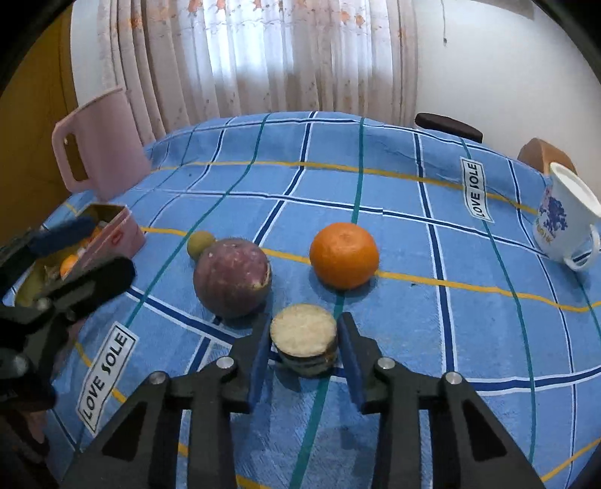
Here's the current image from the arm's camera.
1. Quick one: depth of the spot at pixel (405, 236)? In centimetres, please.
18.9 cm
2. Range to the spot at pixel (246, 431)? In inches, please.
3.8 in
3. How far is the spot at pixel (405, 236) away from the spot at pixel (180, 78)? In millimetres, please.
1101 mm
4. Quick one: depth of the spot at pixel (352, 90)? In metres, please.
1.271 m
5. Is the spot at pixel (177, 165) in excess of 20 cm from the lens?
yes
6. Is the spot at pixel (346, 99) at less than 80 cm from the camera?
no
